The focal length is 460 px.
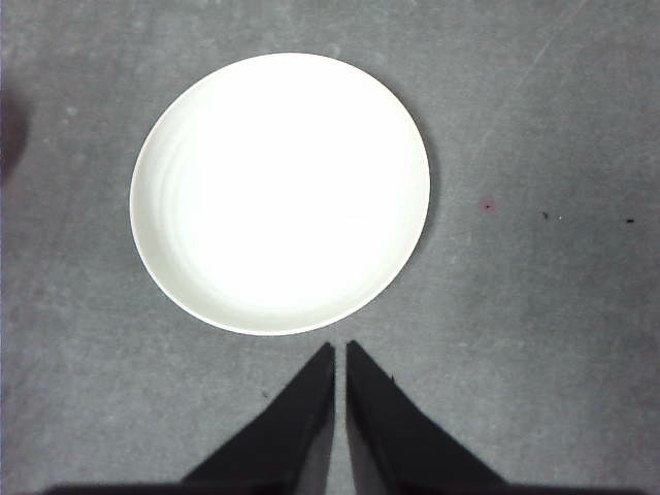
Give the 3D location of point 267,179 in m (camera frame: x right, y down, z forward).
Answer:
(-0.051, -0.048, 0.338)

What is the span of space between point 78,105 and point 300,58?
0.602ft

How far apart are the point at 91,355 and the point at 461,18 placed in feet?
1.205

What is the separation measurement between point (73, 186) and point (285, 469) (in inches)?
13.84

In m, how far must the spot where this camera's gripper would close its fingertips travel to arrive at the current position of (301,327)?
0.164

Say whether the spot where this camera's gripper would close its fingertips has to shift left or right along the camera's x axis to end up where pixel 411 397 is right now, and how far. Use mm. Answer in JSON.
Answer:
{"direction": "right", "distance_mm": 45}

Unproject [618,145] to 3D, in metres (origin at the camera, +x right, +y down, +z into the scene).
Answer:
(0.194, -0.070, 0.324)

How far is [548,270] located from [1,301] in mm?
378

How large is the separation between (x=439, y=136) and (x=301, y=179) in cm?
10.5

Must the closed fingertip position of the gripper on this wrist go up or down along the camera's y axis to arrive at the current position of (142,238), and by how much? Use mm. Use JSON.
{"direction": "up", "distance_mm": 35}

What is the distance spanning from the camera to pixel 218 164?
1.136 feet

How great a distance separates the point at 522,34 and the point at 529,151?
0.098 meters

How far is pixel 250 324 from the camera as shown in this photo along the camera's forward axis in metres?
0.290

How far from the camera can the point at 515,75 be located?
1.136ft

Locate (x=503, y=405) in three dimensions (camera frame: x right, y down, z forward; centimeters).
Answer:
(10.1, 9.7, 28.4)

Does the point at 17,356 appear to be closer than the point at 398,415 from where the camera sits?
No

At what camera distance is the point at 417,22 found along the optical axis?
368 mm

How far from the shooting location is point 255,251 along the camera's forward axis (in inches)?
12.57

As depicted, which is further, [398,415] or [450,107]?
[450,107]

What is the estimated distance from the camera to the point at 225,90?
0.345 metres

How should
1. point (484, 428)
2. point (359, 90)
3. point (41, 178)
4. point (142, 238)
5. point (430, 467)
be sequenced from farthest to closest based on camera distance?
point (41, 178), point (359, 90), point (142, 238), point (484, 428), point (430, 467)

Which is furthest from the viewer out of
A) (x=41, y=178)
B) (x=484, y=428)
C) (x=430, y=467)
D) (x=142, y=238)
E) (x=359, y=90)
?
(x=41, y=178)

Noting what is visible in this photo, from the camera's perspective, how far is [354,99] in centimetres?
33.7

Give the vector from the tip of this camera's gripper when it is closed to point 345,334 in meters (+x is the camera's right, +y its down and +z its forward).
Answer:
(0.004, 0.029, 0.181)

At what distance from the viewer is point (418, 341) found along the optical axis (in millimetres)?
299

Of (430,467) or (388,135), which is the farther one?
(388,135)

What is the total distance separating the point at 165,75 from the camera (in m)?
0.374
